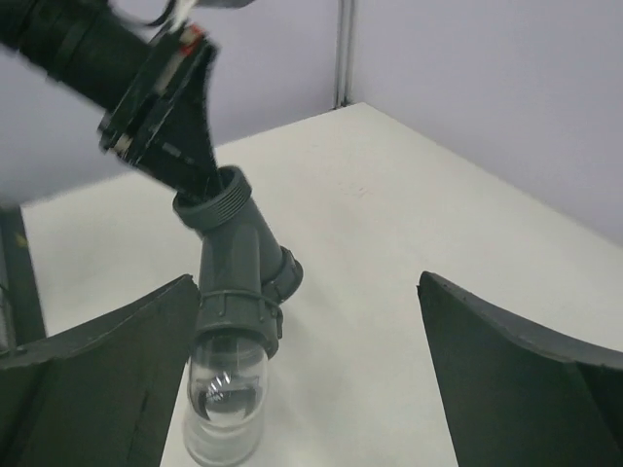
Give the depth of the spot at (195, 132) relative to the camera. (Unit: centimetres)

I'd estimate 27.2 centimetres.

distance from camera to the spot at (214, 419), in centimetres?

23.6 centimetres from the camera.

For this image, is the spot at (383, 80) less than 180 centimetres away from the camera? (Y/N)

Y

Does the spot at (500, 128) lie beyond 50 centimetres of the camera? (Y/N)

Y

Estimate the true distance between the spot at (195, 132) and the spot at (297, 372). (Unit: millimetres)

Around 260 millimetres, point to point.

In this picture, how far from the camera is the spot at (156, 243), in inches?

21.3 inches.

